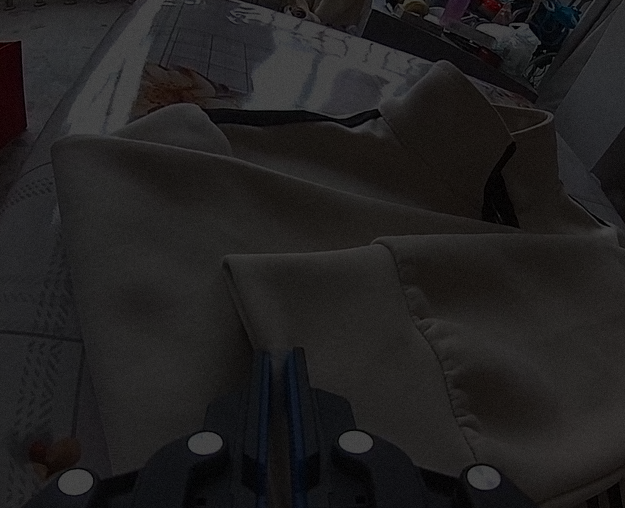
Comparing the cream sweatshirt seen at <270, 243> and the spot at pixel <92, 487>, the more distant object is the cream sweatshirt seen at <270, 243>.
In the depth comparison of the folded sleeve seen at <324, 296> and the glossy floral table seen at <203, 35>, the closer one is the folded sleeve.
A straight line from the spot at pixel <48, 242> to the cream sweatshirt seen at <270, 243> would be 93 millimeters long.
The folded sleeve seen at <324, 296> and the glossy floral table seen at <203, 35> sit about 278 millimeters from each other.
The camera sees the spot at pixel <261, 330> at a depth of 133 millimeters.
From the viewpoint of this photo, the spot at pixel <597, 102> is 1212 millimeters away.
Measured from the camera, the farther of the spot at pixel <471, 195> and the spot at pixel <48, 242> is the spot at pixel <471, 195>.
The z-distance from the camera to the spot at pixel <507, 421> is 146 millimeters.
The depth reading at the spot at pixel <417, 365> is 146 millimeters.
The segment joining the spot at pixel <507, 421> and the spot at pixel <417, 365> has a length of 50 millimeters.
